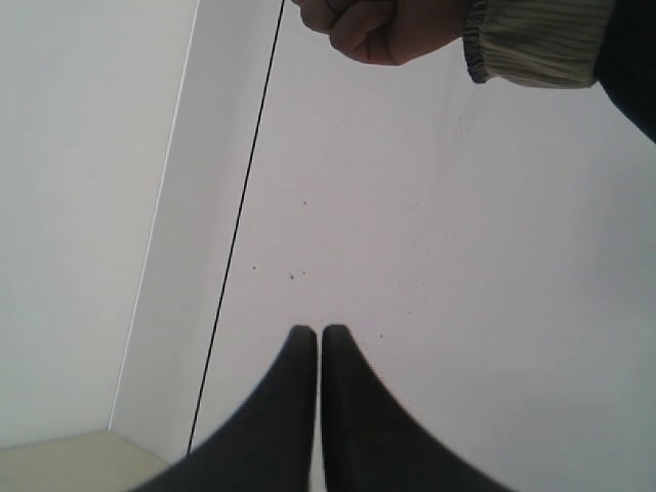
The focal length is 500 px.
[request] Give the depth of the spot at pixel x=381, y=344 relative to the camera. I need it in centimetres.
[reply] About 77.4cm.
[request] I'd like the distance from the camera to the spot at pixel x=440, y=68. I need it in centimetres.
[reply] Approximately 76.9cm.
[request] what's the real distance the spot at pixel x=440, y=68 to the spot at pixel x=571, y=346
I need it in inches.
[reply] I get 17.1in.
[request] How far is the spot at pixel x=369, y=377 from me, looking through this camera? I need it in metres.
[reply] The spot at pixel x=369, y=377 sits about 0.092m away.
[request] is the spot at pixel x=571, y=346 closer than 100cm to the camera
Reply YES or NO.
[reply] YES
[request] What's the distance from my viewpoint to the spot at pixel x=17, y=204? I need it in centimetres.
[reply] 86.7cm from the camera.
